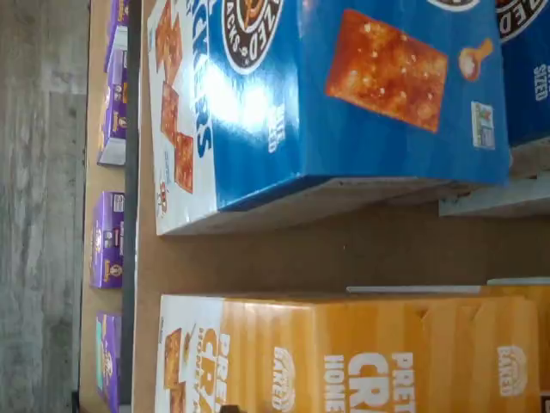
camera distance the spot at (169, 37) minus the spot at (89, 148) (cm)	-67.3
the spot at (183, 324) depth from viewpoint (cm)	25.4
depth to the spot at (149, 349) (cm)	31.5
